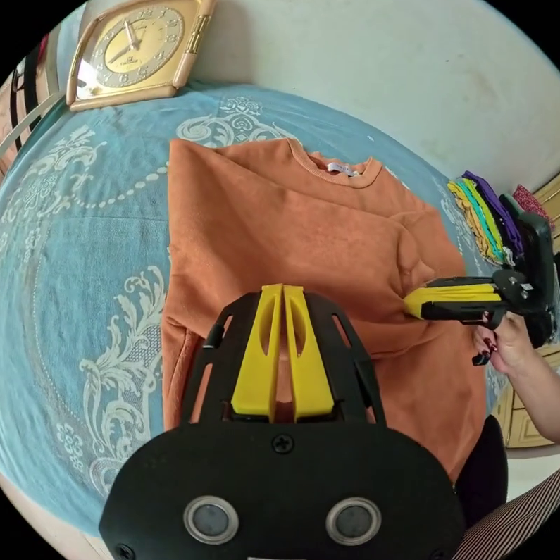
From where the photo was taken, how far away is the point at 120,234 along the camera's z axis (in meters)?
0.181

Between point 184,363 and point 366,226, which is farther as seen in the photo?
point 366,226

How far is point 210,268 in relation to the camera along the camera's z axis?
6.46 inches

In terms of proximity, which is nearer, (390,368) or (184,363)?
(184,363)

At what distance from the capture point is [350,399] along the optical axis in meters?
0.059

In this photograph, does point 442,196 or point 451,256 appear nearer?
point 451,256

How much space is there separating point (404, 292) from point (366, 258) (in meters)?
0.082

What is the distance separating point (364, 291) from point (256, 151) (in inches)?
10.06

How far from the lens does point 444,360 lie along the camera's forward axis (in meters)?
0.240

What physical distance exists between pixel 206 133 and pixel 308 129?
22.6 centimetres

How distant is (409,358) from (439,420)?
0.468 ft

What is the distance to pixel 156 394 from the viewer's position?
0.139 meters

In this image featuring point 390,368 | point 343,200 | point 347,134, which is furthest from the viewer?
point 347,134

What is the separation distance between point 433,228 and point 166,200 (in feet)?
1.645

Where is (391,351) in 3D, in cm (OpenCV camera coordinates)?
(13.5, 8.4, 20.6)

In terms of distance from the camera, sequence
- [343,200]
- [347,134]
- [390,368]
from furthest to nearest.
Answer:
[347,134] → [343,200] → [390,368]

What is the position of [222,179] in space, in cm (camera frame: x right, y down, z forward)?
(-6.9, -12.1, 21.6)

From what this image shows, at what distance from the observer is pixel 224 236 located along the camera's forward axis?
18.7 cm

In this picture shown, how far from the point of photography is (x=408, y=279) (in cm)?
26.1

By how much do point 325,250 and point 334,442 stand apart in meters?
0.211

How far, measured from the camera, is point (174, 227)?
0.558ft

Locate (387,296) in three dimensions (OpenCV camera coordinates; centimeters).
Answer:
(13.2, 1.8, 21.9)

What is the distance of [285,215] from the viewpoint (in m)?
0.238
